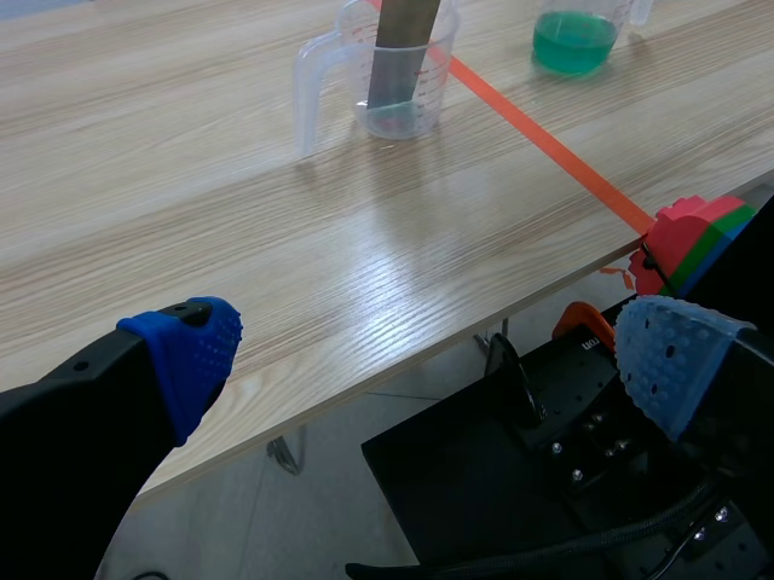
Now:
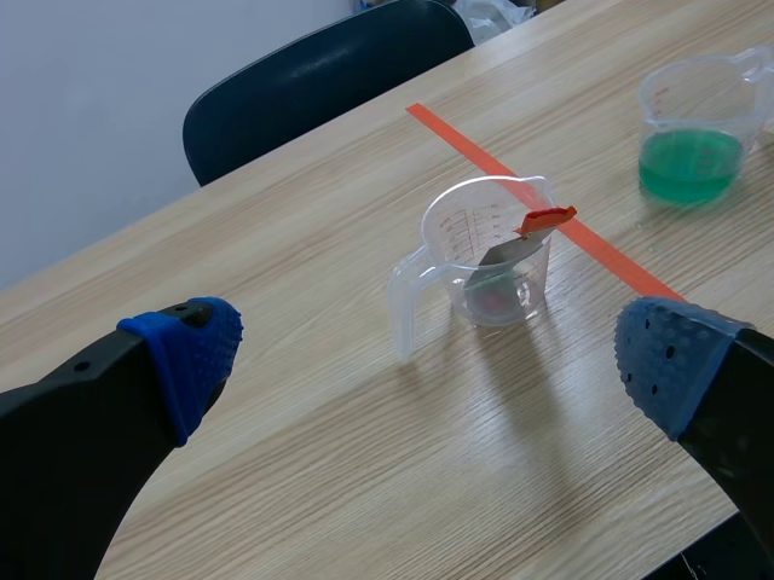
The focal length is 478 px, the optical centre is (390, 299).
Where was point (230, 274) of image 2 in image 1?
[124, 79]
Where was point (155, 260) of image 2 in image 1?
[30, 56]
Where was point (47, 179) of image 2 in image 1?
out of view
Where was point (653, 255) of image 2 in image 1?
[534, 105]
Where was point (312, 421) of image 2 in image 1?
[204, 200]
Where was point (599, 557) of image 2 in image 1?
[457, 302]
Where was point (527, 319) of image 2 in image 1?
[420, 139]
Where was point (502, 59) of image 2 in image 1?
out of view
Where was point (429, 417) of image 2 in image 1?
[321, 203]
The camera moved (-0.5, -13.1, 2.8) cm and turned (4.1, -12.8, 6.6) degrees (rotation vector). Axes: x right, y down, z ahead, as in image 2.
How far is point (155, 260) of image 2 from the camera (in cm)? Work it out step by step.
In image 1: (30, 56)
Lens distortion: small
Corrected for the turn = (30, 56) rotated by (-4.1, 12.8, -6.6) degrees = (163, 155)
Shift in y = 155 - 260 = -105 px
Pixels from centre = 155 - 299 = -144 px
Depth = (focal length * move down - pixels from centre * move ahead) / shift = (478 * (-13.1) - (-144) * 2.8) / (-105) = (-6261.8 - (-403.2)) / (-105) = -5858.6 / (-105) = 55.8 cm
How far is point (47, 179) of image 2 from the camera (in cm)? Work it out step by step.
In image 1: out of view, so can't triangulate
Depth: about 70.5 cm
